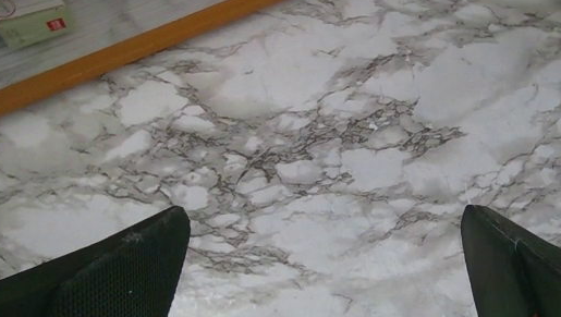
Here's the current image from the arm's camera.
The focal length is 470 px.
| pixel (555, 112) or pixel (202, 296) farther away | Pixel (555, 112). |
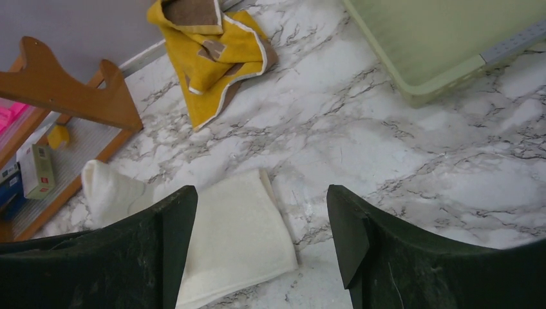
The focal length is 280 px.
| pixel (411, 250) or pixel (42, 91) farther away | Pixel (42, 91). |
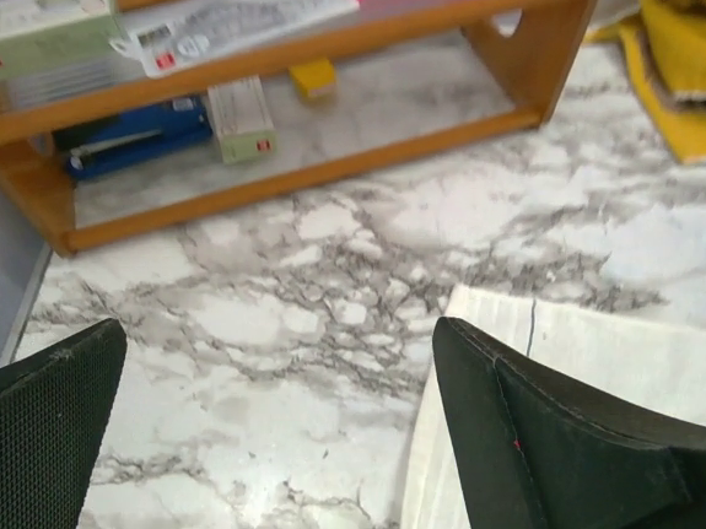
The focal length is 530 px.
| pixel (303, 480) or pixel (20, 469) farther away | Pixel (303, 480). |
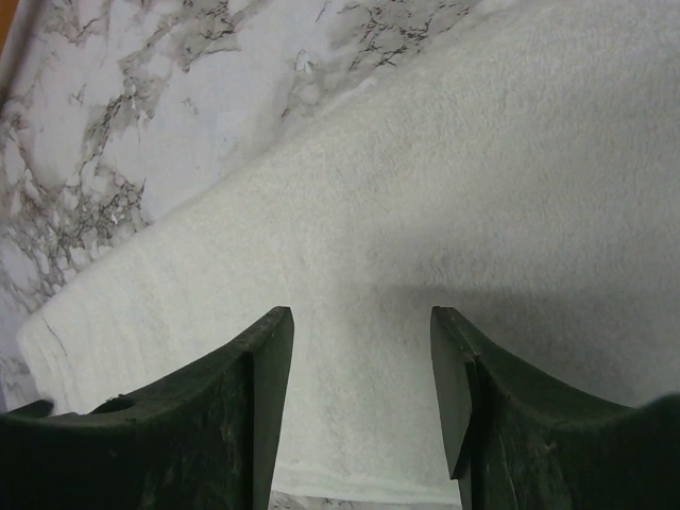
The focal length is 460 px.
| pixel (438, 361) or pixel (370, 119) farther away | Pixel (370, 119). |
